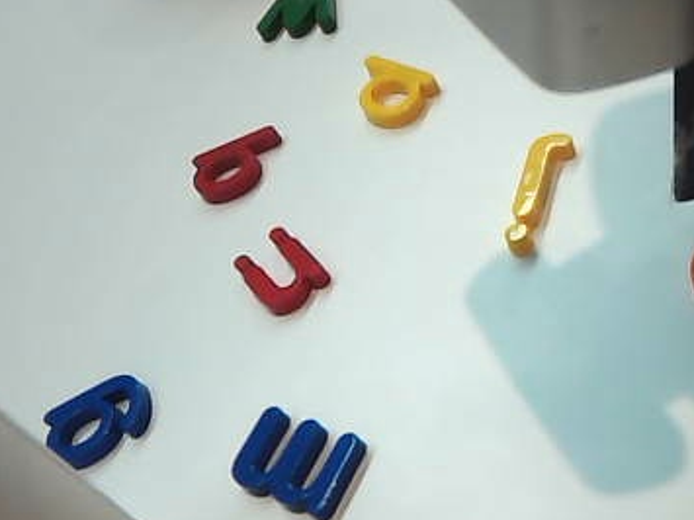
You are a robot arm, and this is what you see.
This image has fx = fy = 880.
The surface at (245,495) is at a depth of 0.238m.
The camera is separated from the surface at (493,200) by 0.263m.
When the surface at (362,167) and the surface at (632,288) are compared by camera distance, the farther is the surface at (362,167).
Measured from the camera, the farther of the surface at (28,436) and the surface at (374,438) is the surface at (374,438).
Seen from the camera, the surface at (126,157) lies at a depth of 0.353m.
